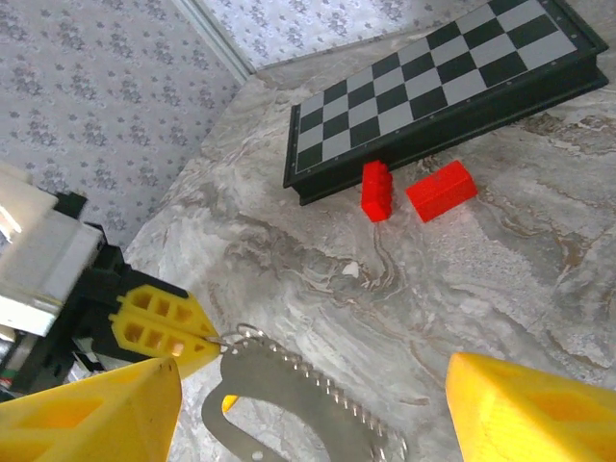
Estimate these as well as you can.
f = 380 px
Suppose the left side of the image were blacked out. Would the part of the chessboard located at (x=510, y=60) be hidden?
no
Would the chessboard located at (x=510, y=60) be on the right or left hand side of a person looking over the camera's shoulder?
right
